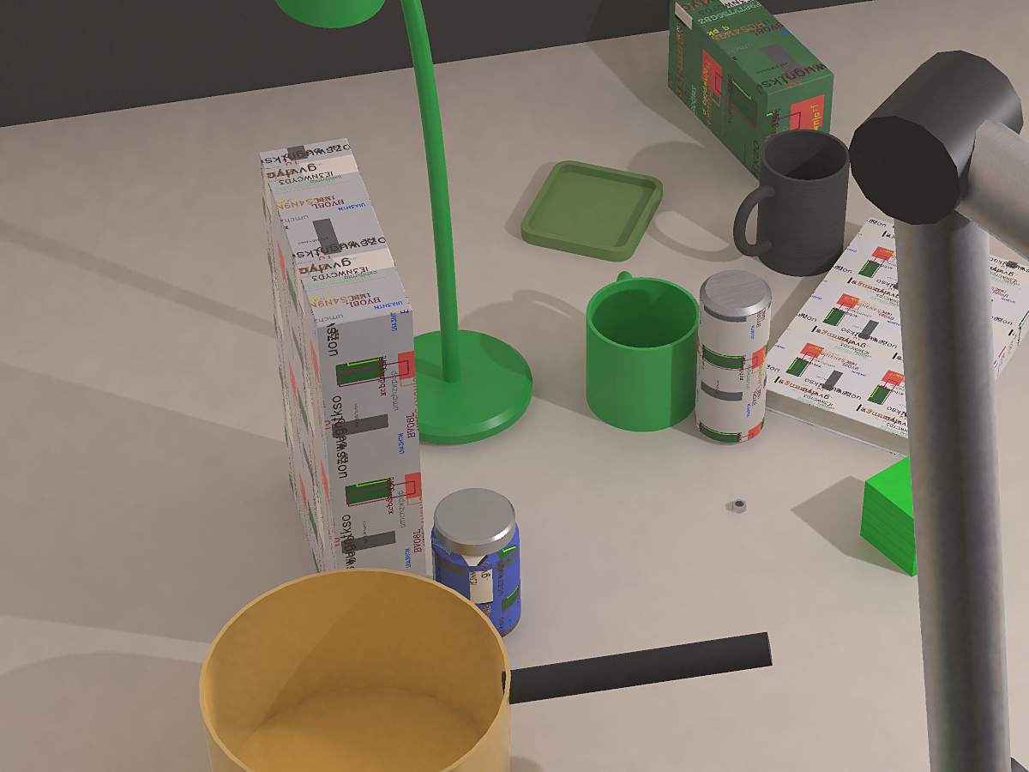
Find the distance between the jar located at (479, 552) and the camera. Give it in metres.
1.87 meters
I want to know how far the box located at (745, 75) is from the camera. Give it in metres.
2.29 meters
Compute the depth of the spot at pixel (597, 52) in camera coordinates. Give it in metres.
2.48 meters
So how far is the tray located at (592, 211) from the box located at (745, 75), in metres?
0.17 meters
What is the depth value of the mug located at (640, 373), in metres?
2.05 meters
